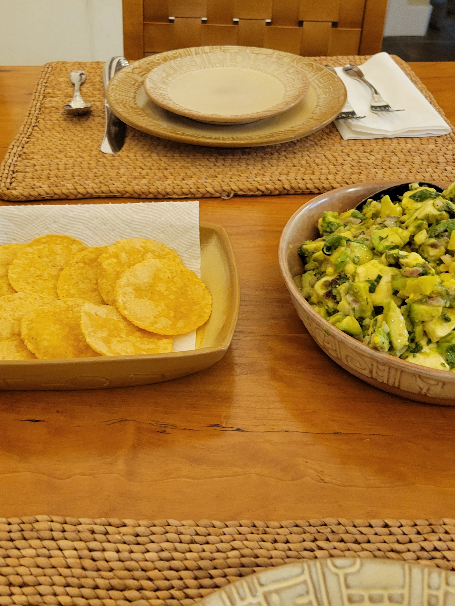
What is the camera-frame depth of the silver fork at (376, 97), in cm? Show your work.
Opposite edges: (342, 67), (390, 111)
Actual size parallel to the image plane ≈ 7.8 cm
Size in pixels = √((390 - 342)² + (111 - 67)²) = 65 px
Focal length ≈ 630 px
Depth = focal length × actual size / size in pixels = 630 × 7.8 / 65 = 75.6 cm
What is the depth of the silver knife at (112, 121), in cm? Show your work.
Opposite edges: (116, 56), (112, 153)
Actual size parallel to the image plane ≈ 11.3 cm
Size in pixels = √((116 - 112)² + (153 - 56)²) = 97 px
Depth = focal length × actual size / size in pixels = 630 × 11.3 / 97 = 73.4 cm
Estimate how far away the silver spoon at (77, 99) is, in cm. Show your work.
Opposite edges: (77, 70), (77, 115)
Actual size parallel to the image plane ≈ 5.5 cm
Size in pixels = 115 - 70 = 45 px
Depth = focal length × actual size / size in pixels = 630 × 5.5 / 45 = 77.0 cm
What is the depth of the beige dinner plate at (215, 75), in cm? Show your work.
Opposite edges: (106, 96), (346, 96)
Actual size parallel to the image plane ≈ 27.7 cm
Size in pixels = 346 - 106 = 240 px
Depth = focal length × actual size / size in pixels = 630 × 27.7 / 240 = 72.7 cm
